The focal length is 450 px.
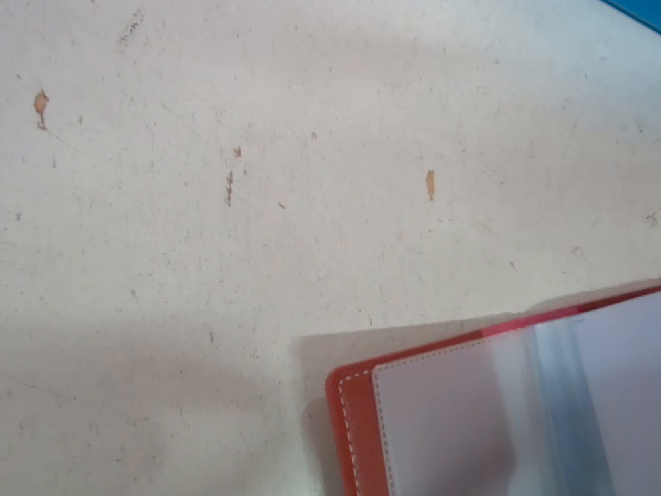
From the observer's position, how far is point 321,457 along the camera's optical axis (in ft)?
0.421

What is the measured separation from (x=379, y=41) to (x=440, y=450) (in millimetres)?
128

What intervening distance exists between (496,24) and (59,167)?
16.0 centimetres

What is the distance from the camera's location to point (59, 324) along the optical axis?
11.7 cm

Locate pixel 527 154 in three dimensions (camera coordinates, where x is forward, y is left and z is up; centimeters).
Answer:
(17.1, -7.2, 3.1)

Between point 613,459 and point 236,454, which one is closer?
point 236,454

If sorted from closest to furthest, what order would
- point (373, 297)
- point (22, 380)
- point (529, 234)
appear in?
point (22, 380) → point (373, 297) → point (529, 234)

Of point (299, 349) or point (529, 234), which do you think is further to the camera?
point (529, 234)

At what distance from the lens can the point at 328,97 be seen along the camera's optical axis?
6.01 inches

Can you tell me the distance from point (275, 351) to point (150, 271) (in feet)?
0.137

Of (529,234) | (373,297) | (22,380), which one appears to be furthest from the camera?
(529,234)

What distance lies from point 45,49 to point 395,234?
117mm

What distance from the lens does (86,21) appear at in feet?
0.446

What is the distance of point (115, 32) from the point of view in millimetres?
138

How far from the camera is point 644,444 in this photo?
6.00 inches

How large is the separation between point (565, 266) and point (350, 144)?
0.088m

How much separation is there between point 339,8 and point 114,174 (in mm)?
93

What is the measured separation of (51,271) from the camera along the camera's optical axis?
0.119 m

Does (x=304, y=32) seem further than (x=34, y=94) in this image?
Yes

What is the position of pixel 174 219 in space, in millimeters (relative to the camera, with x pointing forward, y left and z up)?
(131, 46, 7)

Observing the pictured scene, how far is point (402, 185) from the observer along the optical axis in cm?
15.4

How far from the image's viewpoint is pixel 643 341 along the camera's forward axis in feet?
0.529

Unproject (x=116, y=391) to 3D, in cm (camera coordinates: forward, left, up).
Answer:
(11.7, 5.8, -3.7)
